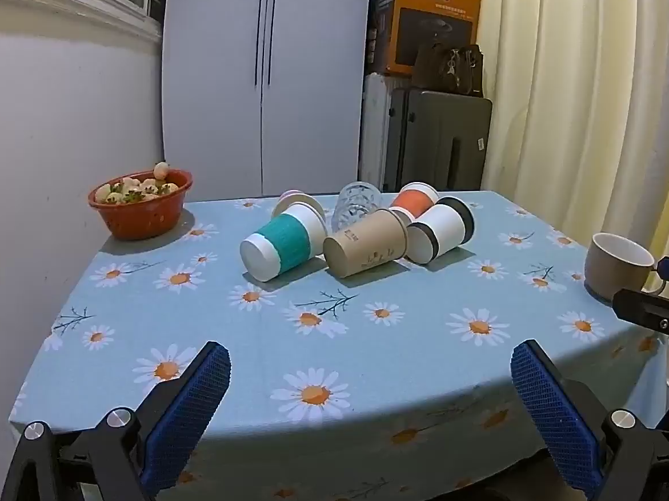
distance camera the beige mug @ (617, 263)
No need to be exact. Write numbers in words.
Fourteen inches
Planning a pinch grasp on the brown cup @ (376, 239): how wide is it? No need to be exact. Write numbers in words.
Two inches
Please compute the straight-line distance between the beige mug @ (617, 263) and the brown cup @ (376, 239). No need to be exact. Write numbers in words.
Twelve inches
Guess how far the brown cup @ (376, 239) is from the lens. No need to be exact. Write numbers in words.
Sixteen inches
From the image, estimate how long the brown cup @ (376, 239) really is. No need to be exact. Write numbers in words.
Four inches
